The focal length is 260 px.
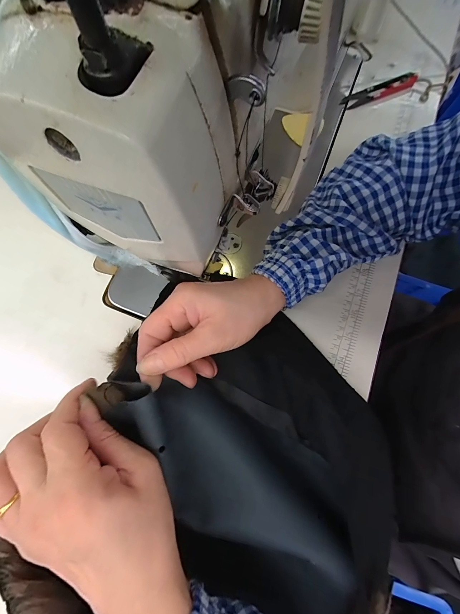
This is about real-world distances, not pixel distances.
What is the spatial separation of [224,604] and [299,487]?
90 mm

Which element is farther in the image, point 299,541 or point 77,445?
point 299,541

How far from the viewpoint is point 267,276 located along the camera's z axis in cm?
22.3

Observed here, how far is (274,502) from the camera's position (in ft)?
0.641

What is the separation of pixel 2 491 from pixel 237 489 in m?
0.151

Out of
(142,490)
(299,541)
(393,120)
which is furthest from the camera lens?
(393,120)

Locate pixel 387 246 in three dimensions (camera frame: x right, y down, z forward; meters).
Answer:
(0.147, -0.056, 0.239)

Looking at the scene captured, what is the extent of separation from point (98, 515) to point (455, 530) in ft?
0.866

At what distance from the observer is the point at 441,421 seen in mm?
227

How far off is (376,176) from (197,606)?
1.124 feet

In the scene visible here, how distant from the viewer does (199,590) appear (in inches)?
6.38

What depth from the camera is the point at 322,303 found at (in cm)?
28.0

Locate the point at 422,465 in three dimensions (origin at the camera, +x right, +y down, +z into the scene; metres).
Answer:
(0.179, 0.147, 0.240)

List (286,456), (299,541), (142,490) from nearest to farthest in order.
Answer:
(142,490) < (299,541) < (286,456)

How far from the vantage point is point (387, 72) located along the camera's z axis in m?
0.366

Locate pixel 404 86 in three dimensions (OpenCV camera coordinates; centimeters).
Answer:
(24.1, -30.6, 35.7)

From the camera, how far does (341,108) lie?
0.356 meters

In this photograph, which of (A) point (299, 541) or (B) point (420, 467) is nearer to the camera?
(A) point (299, 541)

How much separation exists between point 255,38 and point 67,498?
0.738ft

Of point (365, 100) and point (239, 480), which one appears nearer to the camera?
point (239, 480)

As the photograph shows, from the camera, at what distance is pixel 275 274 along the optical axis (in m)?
0.220

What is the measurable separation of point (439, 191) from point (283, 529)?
1.050 feet

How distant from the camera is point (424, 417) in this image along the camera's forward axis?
0.251m
